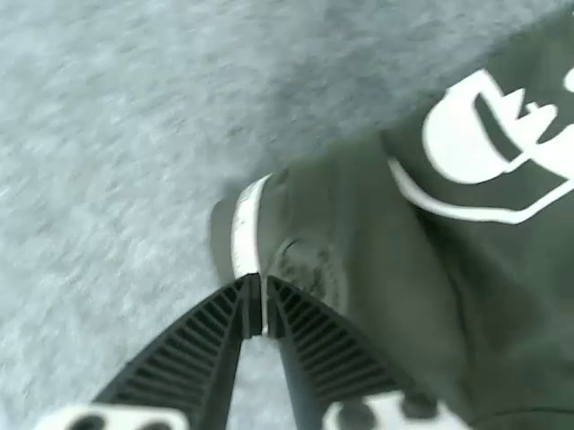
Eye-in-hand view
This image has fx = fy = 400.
Estimate the distance between the camera and point (54, 361).
20.7 centimetres, roughly.
Distance from camera to point (283, 72) minus distance to point (504, 124): what is it?
Approximately 2.9 centimetres.
What depth does the camera see point (494, 63) at?
16.5 centimetres from the camera.
